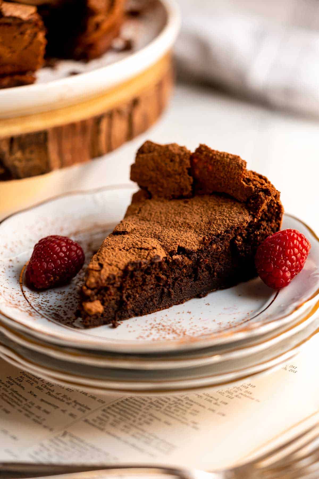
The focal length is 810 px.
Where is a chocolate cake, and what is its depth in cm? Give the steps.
Pixel: (180, 233)
Edges: (83, 316), (252, 171)
Apparent size = sqrt((252 - 83)^2 + (316 - 171)^2) = 223 px
True size: about 8.7 cm
Distance = focal length * true size / apparent size = 810 * 8.7 / 223 = 31.6 cm
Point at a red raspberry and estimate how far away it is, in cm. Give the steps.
Pixel: (281, 257)
Edges: (264, 282), (299, 232)
Apparent size = sqrt((299 - 264)^2 + (282 - 232)^2) = 61 px
True size: about 2.3 cm
Distance = focal length * true size / apparent size = 810 * 2.3 / 61 = 30.5 cm
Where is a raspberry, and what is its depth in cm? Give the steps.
Pixel: (54, 262)
Edges: (26, 282), (78, 244)
Apparent size = sqrt((78 - 26)^2 + (282 - 244)^2) = 64 px
True size: about 2.4 cm
Distance = focal length * true size / apparent size = 810 * 2.4 / 64 = 30.4 cm
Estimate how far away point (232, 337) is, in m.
0.265
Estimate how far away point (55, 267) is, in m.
0.303
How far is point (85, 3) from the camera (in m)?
0.412
